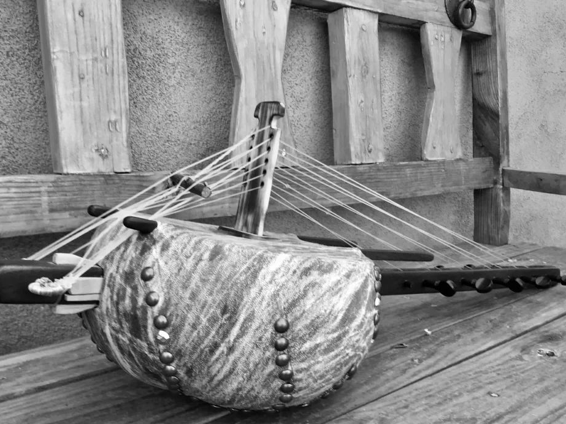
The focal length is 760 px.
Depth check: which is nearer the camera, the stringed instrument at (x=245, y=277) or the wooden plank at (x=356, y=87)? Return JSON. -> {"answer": "stringed instrument"}
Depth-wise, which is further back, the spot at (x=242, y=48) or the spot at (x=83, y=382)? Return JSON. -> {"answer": "spot at (x=242, y=48)"}
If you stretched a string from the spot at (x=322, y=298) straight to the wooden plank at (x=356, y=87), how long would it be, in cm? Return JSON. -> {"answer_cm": 63.0}
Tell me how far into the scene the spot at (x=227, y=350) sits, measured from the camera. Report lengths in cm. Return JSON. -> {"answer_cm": 67.3}
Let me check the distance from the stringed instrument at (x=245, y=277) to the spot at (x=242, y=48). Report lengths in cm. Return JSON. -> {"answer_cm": 51.7}
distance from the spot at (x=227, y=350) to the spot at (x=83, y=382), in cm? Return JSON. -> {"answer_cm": 22.9}
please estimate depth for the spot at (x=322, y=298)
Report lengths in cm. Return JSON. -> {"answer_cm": 68.7}
